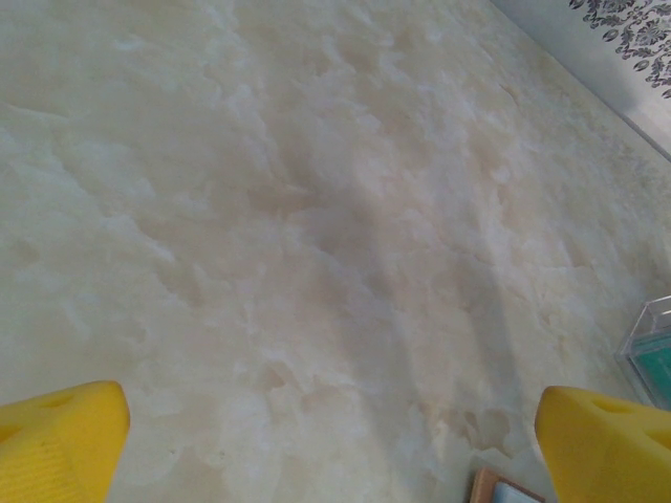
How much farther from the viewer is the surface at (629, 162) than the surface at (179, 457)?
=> Approximately 31.1 centimetres.
